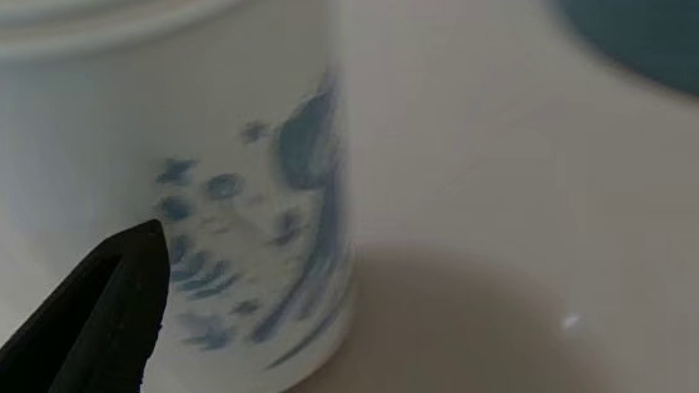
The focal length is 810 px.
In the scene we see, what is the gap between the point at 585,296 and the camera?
201 mm

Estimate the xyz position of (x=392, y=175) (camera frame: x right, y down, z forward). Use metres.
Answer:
(0.012, -0.006, 0.236)

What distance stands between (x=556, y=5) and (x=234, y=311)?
168 millimetres

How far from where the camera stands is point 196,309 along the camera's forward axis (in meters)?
0.158

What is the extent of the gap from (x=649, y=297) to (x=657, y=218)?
27 mm

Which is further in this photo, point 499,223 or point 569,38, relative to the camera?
point 569,38

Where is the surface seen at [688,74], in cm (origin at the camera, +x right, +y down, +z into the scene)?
(9.9, -3.6, 23.7)

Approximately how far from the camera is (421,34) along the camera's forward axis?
27.8 cm

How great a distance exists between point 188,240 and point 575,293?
103 millimetres

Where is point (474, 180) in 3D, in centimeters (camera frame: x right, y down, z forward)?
(3.5, -0.4, 23.1)

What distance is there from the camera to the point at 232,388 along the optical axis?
179 mm

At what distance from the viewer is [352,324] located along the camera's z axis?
203 millimetres

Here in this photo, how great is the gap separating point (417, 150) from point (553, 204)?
0.044 metres

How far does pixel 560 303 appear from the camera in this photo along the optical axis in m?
0.200

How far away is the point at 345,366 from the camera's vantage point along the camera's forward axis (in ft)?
0.639

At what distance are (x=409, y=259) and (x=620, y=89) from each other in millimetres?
91

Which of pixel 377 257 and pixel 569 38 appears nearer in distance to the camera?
pixel 377 257

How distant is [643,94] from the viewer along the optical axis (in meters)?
0.248

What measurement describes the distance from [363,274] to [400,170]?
3.8 centimetres

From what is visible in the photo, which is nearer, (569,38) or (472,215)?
(472,215)

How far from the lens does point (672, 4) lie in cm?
22.5
